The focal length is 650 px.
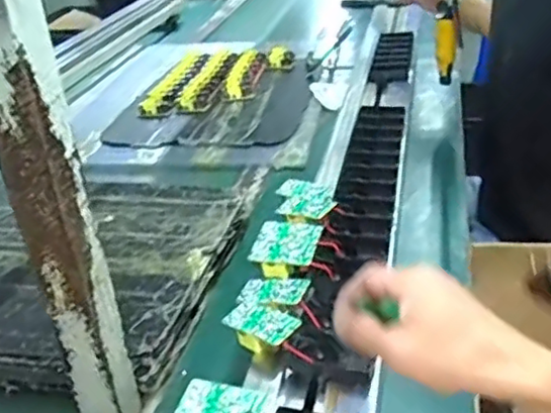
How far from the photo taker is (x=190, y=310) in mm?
670

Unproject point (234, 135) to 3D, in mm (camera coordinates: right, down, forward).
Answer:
(-69, -117, 1096)

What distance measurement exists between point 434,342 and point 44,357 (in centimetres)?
37.4

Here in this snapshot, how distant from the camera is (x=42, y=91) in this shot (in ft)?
1.408

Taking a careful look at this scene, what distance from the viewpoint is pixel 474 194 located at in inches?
47.27

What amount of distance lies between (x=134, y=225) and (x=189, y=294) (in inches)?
6.57

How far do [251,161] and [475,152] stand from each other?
0.385 m

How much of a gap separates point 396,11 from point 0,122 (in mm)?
1297

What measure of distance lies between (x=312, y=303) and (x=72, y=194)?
277 millimetres

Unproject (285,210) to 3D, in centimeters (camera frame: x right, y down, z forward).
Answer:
(1.1, 0.5, 73.9)

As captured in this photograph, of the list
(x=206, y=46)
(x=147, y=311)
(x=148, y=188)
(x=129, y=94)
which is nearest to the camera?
(x=147, y=311)

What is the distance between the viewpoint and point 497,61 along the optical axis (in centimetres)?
100.0

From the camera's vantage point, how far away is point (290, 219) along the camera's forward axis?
713 mm

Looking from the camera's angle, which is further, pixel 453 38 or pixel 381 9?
pixel 381 9

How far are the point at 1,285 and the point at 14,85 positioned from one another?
0.352 meters

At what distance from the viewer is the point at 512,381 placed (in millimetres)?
393

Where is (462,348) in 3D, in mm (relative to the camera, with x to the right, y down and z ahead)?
(118, 90, 408)

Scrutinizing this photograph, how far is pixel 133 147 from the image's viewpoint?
1.101 metres

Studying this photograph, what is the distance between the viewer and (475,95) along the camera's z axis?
3.490 feet

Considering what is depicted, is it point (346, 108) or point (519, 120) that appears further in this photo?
point (346, 108)

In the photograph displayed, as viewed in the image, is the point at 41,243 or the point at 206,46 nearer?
the point at 41,243

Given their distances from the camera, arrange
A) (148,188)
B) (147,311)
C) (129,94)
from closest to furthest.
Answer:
1. (147,311)
2. (148,188)
3. (129,94)

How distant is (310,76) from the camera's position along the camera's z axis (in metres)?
1.346
